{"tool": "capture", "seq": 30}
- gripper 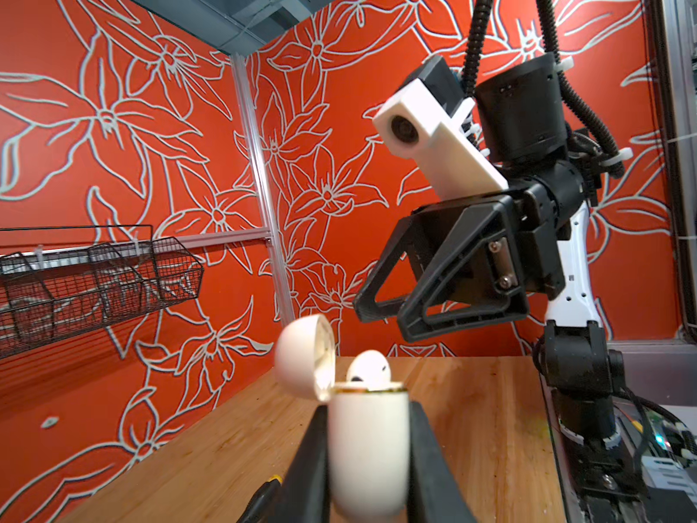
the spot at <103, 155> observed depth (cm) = 63.1
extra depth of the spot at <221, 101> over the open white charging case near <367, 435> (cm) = 83.2
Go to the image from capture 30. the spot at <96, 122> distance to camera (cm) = 62.6
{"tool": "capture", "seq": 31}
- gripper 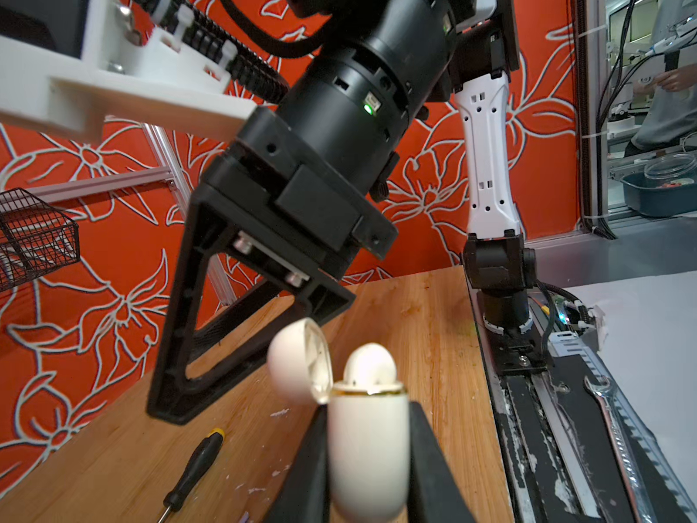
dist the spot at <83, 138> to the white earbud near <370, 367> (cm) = 12.6
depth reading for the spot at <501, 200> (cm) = 36.6
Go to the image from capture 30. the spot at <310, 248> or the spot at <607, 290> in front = spot at <607, 290>
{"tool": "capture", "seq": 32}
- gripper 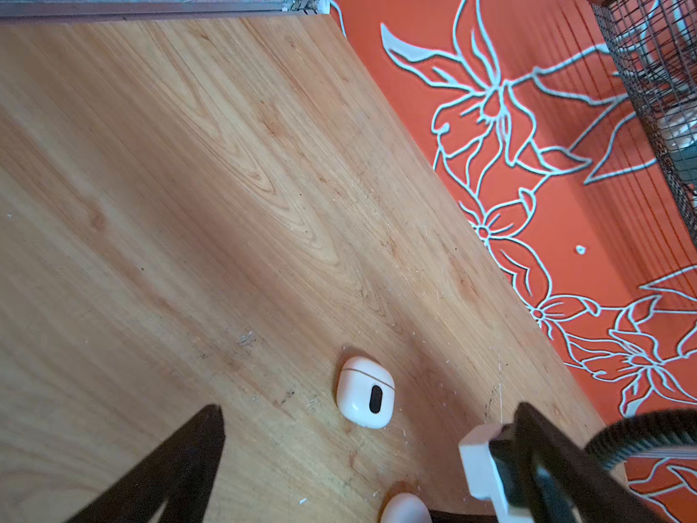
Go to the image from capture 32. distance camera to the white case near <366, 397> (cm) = 22.9
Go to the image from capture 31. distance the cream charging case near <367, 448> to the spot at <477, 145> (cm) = 38.7
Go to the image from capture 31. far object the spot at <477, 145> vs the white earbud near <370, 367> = spot at <477, 145>
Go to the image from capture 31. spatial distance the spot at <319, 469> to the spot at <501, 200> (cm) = 37.9
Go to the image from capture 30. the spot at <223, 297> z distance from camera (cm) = 85.1
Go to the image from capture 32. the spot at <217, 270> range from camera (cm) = 21.2
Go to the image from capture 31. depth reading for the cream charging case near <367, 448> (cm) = 6.9
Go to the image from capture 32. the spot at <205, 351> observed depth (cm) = 19.0
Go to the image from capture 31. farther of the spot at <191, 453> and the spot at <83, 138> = spot at <191, 453>
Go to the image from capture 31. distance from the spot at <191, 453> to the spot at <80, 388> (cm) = 35.5
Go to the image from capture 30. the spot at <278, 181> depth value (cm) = 98.8
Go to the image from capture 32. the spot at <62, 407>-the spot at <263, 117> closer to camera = spot at <62, 407>
